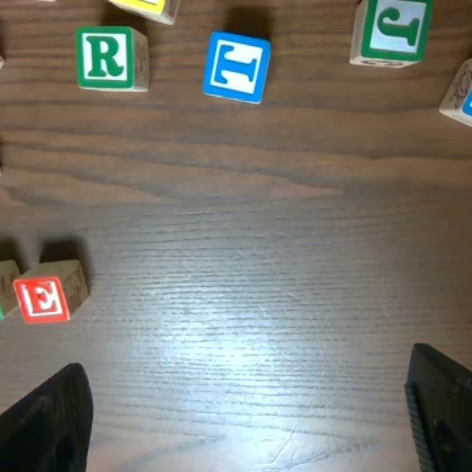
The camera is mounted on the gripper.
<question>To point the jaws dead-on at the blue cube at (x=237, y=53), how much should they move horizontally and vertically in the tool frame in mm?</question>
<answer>right: 0, up: 65</answer>
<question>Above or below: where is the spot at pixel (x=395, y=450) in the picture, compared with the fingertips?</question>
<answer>below</answer>
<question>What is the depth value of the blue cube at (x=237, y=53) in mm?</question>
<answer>209</answer>
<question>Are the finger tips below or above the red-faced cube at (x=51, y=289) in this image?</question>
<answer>below</answer>
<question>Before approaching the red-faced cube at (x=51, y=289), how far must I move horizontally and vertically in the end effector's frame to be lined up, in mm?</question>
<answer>left: 111, down: 64</answer>
